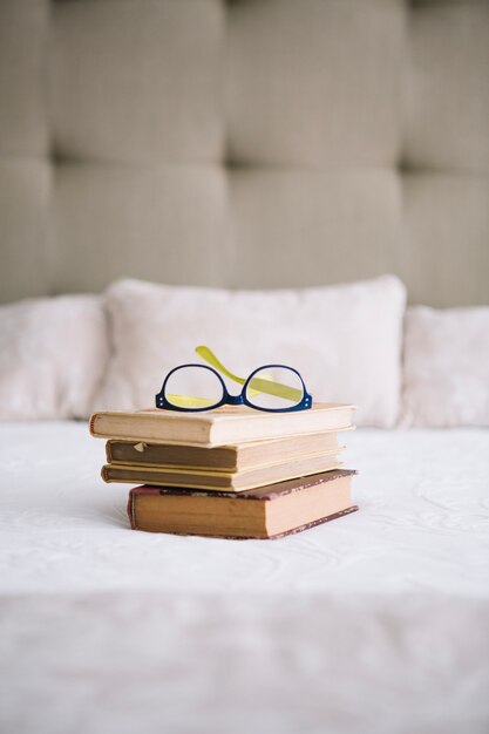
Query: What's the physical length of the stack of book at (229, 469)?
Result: 21.2 cm
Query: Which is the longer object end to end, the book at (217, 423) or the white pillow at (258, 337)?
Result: The white pillow
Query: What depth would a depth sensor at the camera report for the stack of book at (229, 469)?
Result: 108.5 cm
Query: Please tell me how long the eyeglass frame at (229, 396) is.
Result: 13.7 cm
